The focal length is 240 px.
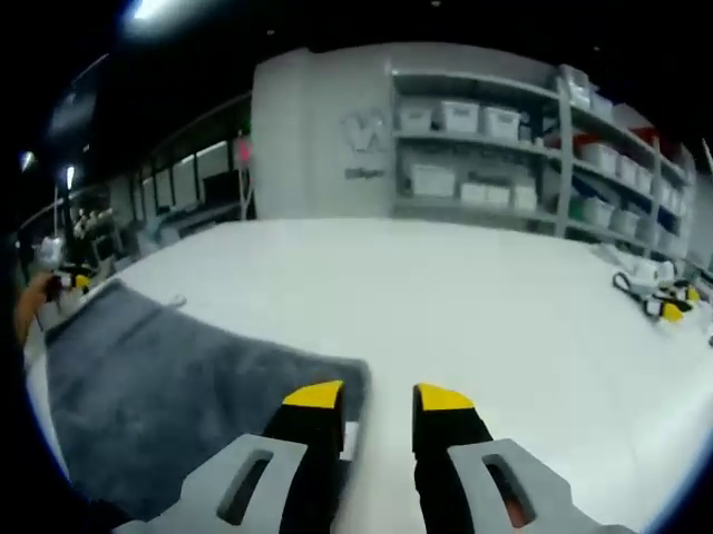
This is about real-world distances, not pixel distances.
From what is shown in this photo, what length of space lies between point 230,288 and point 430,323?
1.079ft

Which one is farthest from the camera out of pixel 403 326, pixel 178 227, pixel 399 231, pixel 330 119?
pixel 330 119

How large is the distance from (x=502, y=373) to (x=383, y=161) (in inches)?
95.72

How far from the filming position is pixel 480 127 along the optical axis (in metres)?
1.416

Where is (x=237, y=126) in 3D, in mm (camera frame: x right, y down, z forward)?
(-2054, -2383, 2671)

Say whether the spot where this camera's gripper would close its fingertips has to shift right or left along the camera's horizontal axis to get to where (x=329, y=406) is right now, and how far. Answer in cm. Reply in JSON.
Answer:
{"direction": "left", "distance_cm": 2.8}

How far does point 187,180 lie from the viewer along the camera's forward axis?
3173mm

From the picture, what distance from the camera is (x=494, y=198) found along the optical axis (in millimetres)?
1827

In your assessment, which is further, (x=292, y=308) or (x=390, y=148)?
(x=390, y=148)

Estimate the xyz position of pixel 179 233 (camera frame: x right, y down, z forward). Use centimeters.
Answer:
(-181.5, -44.1, 168.6)

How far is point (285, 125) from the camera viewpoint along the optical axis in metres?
2.276

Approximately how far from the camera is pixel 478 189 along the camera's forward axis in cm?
183.8

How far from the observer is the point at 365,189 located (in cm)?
241.7

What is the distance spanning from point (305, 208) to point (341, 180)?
56.3 cm

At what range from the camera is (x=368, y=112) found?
80.42 inches

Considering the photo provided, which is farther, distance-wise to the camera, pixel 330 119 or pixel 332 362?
pixel 330 119

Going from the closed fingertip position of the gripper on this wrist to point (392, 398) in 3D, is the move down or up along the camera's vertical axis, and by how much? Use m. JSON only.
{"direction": "down", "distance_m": 0.042}

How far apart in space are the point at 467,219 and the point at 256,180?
262.2 centimetres

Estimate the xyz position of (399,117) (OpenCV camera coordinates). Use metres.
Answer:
(0.245, -1.349, 1.621)

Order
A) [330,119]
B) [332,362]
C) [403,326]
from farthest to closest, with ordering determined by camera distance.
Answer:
[330,119] > [403,326] > [332,362]

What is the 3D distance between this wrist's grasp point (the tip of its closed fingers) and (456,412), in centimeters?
5.5

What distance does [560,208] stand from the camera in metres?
1.575

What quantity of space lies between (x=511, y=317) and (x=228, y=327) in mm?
363

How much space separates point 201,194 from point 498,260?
4.575 meters

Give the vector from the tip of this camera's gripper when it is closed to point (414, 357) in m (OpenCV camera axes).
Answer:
(0.032, 0.021, 0.089)

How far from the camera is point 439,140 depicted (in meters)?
1.881
